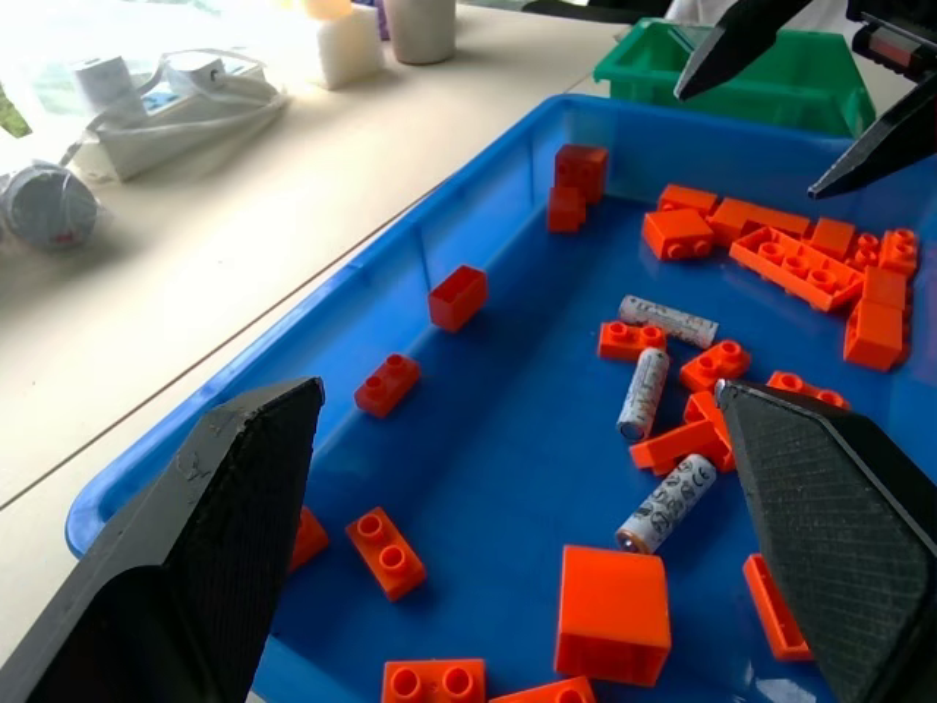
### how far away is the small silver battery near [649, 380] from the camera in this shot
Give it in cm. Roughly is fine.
25 cm

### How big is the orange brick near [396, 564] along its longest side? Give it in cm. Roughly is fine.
3 cm

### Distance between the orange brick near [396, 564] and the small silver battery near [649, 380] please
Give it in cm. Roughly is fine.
13 cm

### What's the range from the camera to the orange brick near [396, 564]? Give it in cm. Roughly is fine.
20 cm

